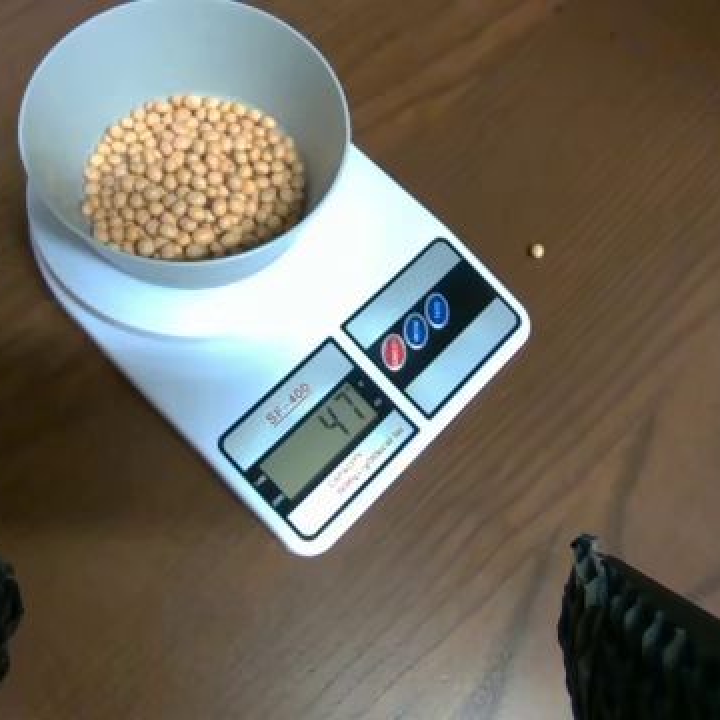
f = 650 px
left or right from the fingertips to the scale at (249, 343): Left.
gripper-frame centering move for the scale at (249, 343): 20 millimetres to the left, 42 millimetres down.
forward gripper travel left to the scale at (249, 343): 180 millimetres.
